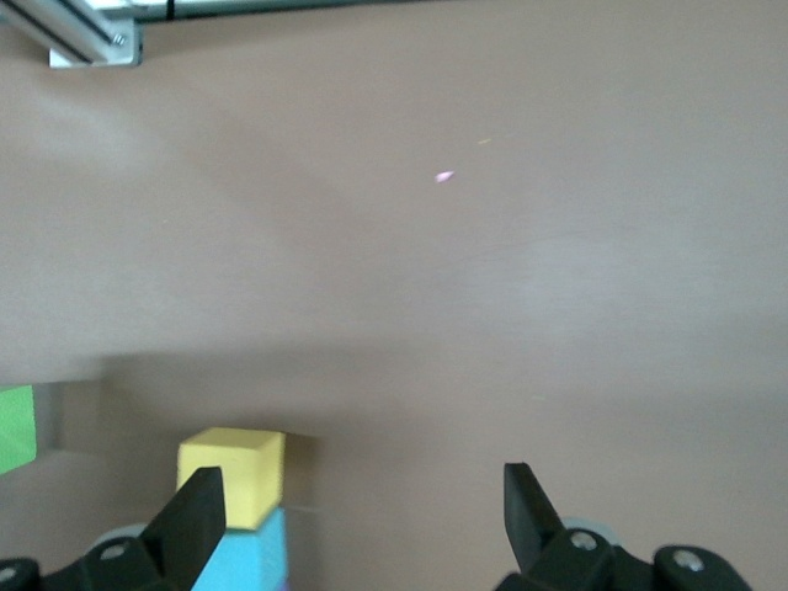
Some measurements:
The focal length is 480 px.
Q1. distance gripper fingertips→the light blue block at (248, 560)?
[A] 15.2 cm
[B] 24.9 cm
A1. [B] 24.9 cm

Q2. What's the left-right separation from the fingertips to the matte yellow cube?
[A] right by 9.6 cm
[B] left by 9.6 cm
A2. [B] left by 9.6 cm

Q3. How far ahead of your fingertips is the matte yellow cube, counting only the way the gripper faces?
[A] 12.0 cm
[B] 7.9 cm
[C] 5.2 cm
[D] 18.2 cm
A3. [D] 18.2 cm

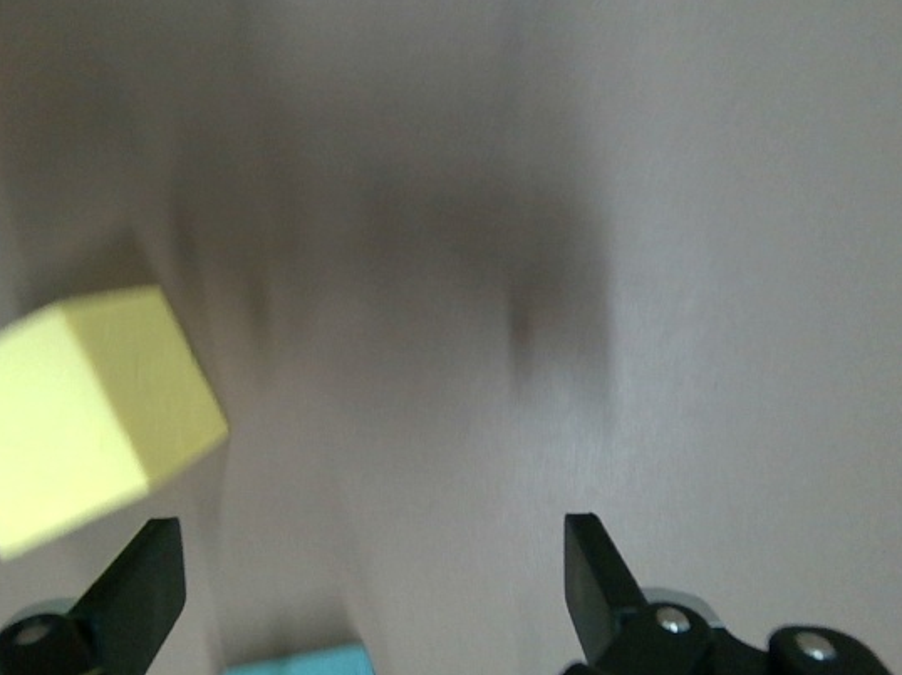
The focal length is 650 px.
Q4. distance gripper fingertips→the matte yellow cube?
[A] 10.4 cm
[B] 18.0 cm
A4. [A] 10.4 cm

